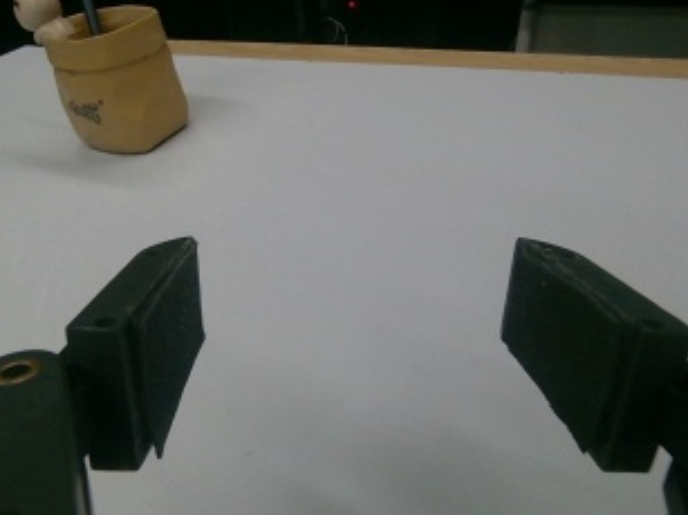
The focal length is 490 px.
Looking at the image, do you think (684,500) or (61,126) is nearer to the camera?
(684,500)

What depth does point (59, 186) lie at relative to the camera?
0.975ft

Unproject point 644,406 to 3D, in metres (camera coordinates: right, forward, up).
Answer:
(0.044, 0.074, -0.022)

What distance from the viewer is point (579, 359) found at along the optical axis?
0.267 feet

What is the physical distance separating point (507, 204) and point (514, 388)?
0.105 metres

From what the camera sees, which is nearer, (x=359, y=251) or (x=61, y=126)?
(x=359, y=251)

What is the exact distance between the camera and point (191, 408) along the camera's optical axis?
16.7 centimetres

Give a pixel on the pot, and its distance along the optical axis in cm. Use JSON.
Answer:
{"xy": [117, 79], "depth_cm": 28.8}

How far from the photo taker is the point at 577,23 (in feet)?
4.677

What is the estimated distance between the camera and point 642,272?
0.196 metres

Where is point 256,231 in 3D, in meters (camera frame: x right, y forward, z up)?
(-0.044, 0.242, 0.013)

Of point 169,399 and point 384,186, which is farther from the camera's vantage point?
point 384,186

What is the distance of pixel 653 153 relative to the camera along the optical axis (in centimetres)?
25.8

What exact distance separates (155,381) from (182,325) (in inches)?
0.64

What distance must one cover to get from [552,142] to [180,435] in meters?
0.242

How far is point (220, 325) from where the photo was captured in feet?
0.642

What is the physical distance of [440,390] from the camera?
0.538 feet
